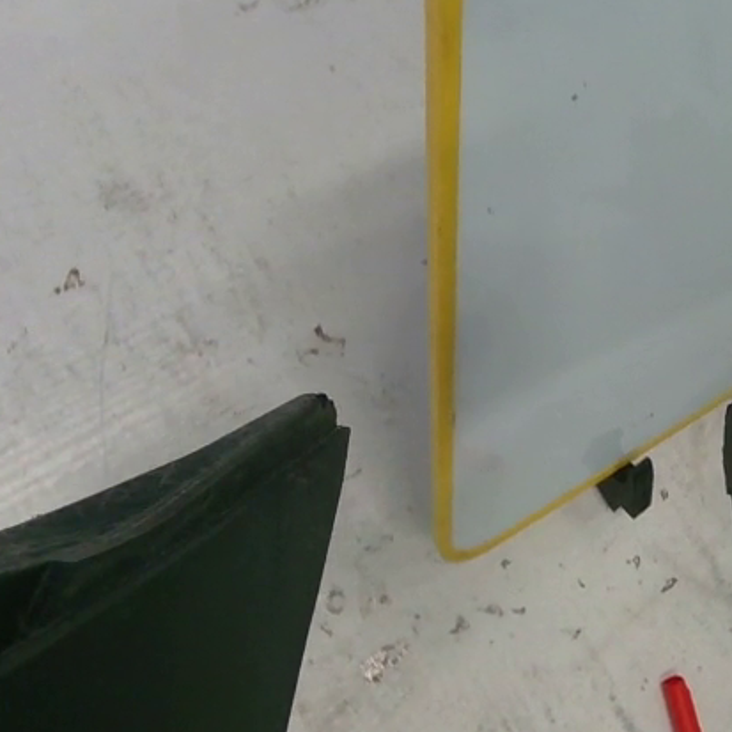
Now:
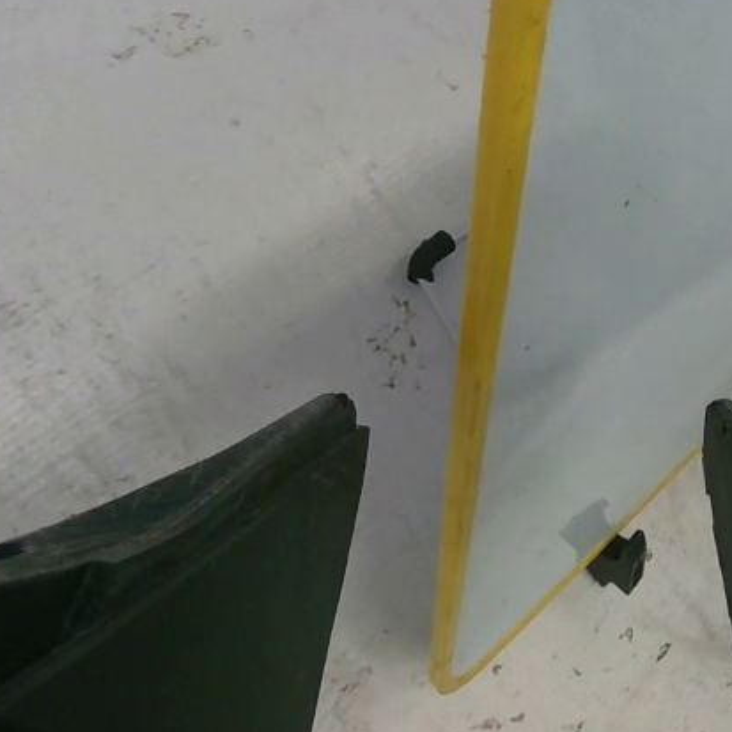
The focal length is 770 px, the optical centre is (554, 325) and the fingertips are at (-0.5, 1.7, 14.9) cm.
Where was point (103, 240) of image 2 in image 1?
[215, 151]
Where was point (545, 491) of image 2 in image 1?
[548, 402]
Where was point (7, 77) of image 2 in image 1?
[158, 17]
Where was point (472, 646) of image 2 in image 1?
[475, 527]
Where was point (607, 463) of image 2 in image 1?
[618, 391]
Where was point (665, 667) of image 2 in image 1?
[669, 599]
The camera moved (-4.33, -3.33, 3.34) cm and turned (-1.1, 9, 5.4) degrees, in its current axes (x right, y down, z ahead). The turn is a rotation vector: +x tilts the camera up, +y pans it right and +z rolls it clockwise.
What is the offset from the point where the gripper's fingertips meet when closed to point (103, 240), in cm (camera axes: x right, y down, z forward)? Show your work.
In image 1: (215, 151)
Lens distortion: small
With the camera's turn undone = (215, 151) rotated by (1.1, -9, -5.4) degrees = (39, 161)
Shift in y = 161 - 240 = -79 px
Pixels from centre = 161 - 325 = -164 px
Depth = (focal length * move down - pixels from centre * move ahead) / shift = (770 * (-3.33) - (-164) * 3.34) / (-79) = (-2564.1 - (-547.76)) / (-79) = -2016.34 / (-79) = 25.5 cm
Right of the camera = (x - centre x) * depth / focal length = (103 - 554) * 25.5 / 770 = -14.9 cm
Down from the camera = (y - centre y) * depth / focal length = (240 - 325) * 25.5 / 770 = -2.8 cm
From the fingertips = (right, down, depth) - fingertips = (-14.9, -2.8, 25.5) - (-0.5, 1.7, 14.9) = (-14.4, -4.5, 10.6) cm
Between the fingers? no
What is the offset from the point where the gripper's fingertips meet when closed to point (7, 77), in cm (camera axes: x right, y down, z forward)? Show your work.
In image 1: (158, 17)
Lens distortion: small
With the camera's turn undone = (158, 17) rotated by (1.1, -9, -5.4) degrees = (-47, 15)
Shift in y = 15 - 77 = -62 px
Pixels from centre = 15 - 325 = -310 px
Depth = (focal length * move down - pixels from centre * move ahead) / shift = (770 * (-3.33) - (-310) * 3.34) / (-62) = (-2564.1 - (-1035.4)) / (-62) = -1528.7 / (-62) = 24.7 cm
Right of the camera ≈ -17.8 cm
Down from the camera ≈ -8.1 cm
From the fingertips = (right, down, depth) - fingertips = (-17.8, -8.1, 24.7) - (-0.5, 1.7, 14.9) = (-17.3, -9.8, 9.8) cm
Between the fingers? no
